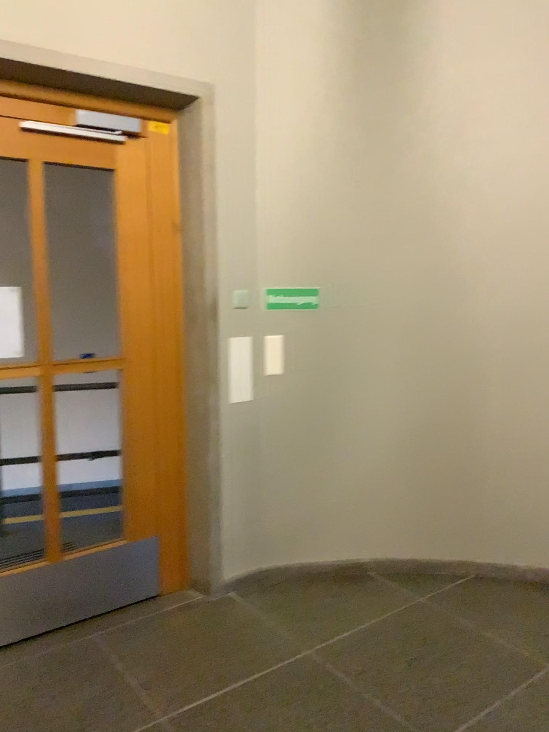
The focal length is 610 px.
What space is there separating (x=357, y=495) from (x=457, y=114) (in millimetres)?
2030

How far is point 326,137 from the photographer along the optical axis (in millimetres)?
3049

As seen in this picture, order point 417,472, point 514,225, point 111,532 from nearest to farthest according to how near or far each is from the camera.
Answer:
point 514,225, point 417,472, point 111,532

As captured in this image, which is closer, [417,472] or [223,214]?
[223,214]

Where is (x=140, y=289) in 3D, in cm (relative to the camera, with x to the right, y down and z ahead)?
(-63, -33, 287)

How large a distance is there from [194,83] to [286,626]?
249 cm

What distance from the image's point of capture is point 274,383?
315cm

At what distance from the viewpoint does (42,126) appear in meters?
2.51

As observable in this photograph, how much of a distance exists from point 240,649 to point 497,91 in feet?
9.45

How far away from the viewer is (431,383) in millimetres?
3227

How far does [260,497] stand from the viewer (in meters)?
3.20

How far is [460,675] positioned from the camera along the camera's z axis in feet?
7.98

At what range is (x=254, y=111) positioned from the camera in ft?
9.70

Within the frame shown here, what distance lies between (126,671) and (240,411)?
1.26 metres

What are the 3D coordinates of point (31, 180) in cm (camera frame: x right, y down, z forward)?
(-100, -73, 251)

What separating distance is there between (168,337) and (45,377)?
612 mm

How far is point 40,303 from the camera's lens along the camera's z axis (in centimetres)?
256

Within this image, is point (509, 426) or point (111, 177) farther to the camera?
point (509, 426)

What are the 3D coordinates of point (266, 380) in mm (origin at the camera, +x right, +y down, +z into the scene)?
(-38, 115, 3137)

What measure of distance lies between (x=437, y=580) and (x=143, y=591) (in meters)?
1.52

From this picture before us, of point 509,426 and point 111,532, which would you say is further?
point 111,532

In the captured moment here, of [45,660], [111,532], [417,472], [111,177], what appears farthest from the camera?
[111,532]

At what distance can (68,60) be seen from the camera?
2402 millimetres
